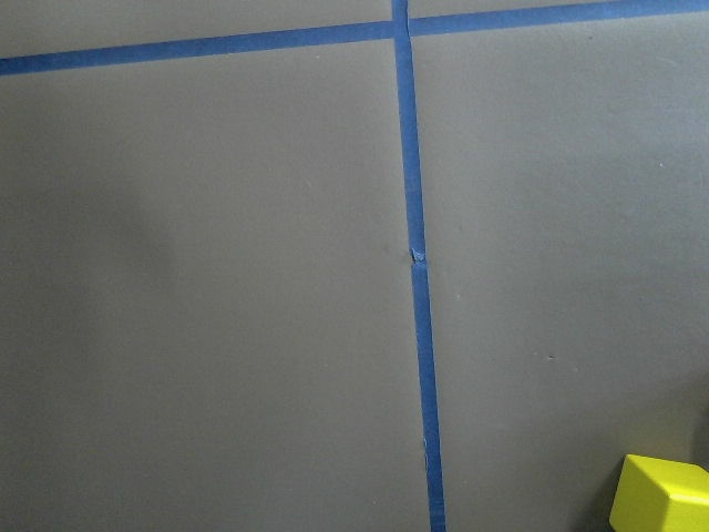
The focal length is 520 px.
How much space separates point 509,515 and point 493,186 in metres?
0.213

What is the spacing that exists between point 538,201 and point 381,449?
0.605 feet

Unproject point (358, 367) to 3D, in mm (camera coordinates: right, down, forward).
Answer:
(2, 62, 326)

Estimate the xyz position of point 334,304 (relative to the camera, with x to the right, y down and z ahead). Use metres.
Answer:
(-0.013, 0.022, 0.322)

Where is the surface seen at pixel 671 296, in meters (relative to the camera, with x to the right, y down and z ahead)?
(0.196, 0.017, 0.318)

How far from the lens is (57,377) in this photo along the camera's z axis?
32.9 centimetres

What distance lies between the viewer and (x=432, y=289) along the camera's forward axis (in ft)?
1.049

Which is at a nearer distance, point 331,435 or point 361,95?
point 361,95

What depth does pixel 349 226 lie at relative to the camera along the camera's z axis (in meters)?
0.316

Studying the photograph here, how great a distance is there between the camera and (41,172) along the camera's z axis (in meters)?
0.315

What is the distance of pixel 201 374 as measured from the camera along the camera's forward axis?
32.8cm

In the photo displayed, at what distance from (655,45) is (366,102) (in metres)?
0.173

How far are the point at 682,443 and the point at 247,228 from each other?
1.012ft

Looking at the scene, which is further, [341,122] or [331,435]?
[331,435]

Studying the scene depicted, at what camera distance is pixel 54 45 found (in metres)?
0.308

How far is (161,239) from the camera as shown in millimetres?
319

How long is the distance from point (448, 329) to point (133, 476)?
0.225 m

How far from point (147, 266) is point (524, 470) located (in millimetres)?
272

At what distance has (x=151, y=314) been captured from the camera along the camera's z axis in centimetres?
32.4

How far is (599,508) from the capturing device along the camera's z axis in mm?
334

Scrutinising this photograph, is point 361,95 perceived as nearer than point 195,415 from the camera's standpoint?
Yes
